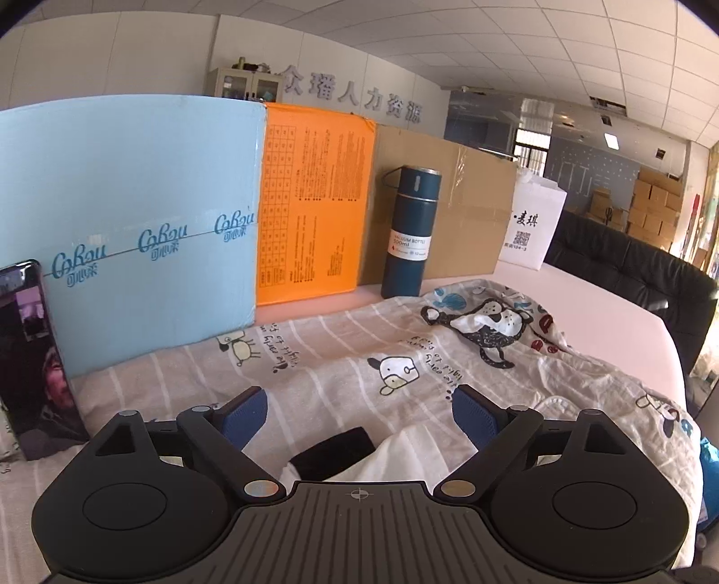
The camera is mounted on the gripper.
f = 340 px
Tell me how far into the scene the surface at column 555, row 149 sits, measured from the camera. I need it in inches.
Roughly 187.2 in.
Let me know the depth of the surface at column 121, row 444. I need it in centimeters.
The camera is 6.9 cm from the surface at column 121, row 444.
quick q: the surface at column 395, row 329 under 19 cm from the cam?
No.
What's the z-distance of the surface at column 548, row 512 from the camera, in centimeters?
I'd say 4.6 cm.
